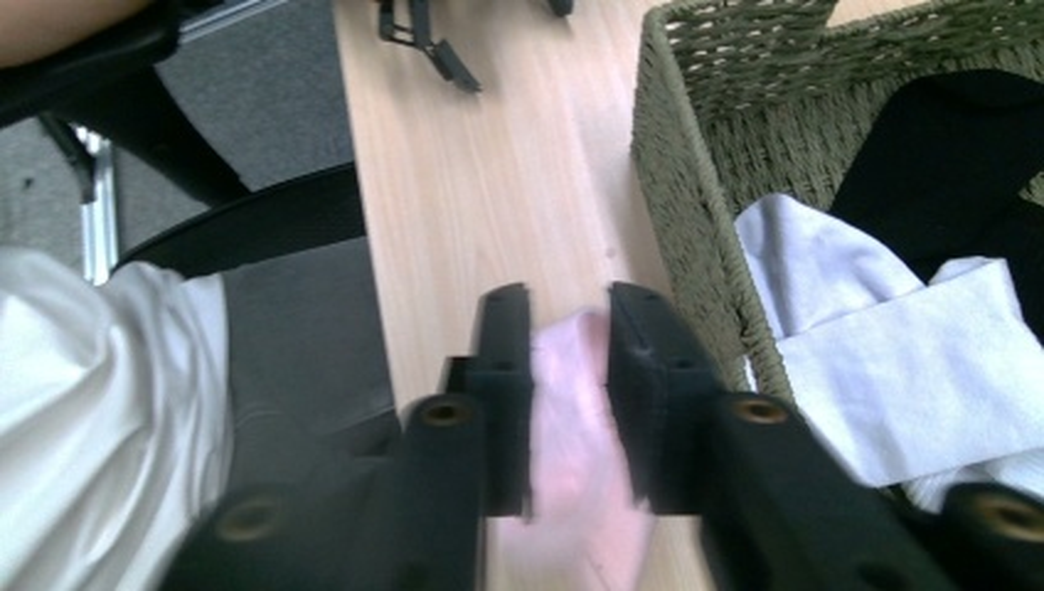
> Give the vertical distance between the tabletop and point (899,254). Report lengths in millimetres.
Approx. 25 mm
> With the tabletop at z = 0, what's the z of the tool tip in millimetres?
Approx. 206 mm
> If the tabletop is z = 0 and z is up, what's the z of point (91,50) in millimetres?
Approx. 43 mm
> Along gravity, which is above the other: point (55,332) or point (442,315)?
Point (55,332)
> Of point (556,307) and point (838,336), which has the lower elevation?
Point (556,307)
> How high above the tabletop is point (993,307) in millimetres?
Approx. 39 mm
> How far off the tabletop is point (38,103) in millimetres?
Approx. 31 mm
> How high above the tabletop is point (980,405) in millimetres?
Approx. 44 mm
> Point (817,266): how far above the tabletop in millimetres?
Approx. 39 mm
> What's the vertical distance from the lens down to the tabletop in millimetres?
Approx. 317 mm
